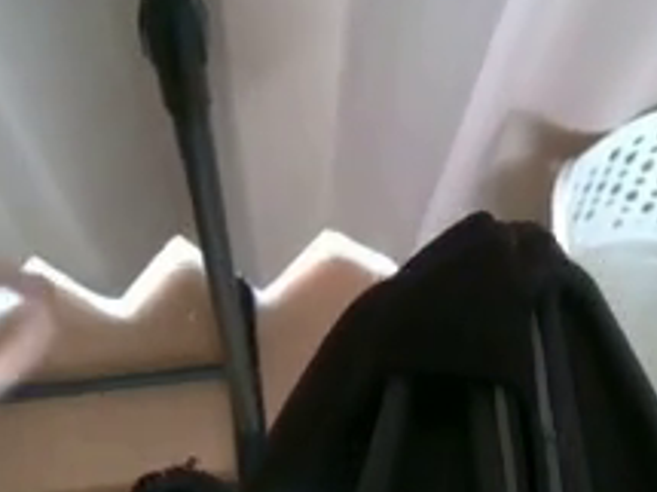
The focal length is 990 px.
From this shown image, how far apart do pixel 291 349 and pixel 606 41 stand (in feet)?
1.904

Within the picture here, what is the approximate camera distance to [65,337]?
4.285 feet

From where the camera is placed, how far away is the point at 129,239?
121.9cm

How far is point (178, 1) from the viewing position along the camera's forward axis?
1.587 ft

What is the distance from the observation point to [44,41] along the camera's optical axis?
2.803 ft

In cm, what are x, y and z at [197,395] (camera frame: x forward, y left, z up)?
(127.5, 16.2, -19.1)

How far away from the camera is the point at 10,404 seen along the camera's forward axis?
1265 millimetres

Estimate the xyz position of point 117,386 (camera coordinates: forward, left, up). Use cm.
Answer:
(126.5, 25.8, -17.7)

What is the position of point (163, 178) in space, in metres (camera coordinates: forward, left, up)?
(1.184, 0.185, 0.075)

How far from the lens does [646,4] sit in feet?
2.903

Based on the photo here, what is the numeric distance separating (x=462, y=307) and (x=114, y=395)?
4.002ft

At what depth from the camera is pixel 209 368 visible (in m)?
1.278

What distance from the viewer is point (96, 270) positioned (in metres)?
1.224

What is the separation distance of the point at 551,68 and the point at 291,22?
0.280 meters

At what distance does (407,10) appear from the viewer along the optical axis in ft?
2.926
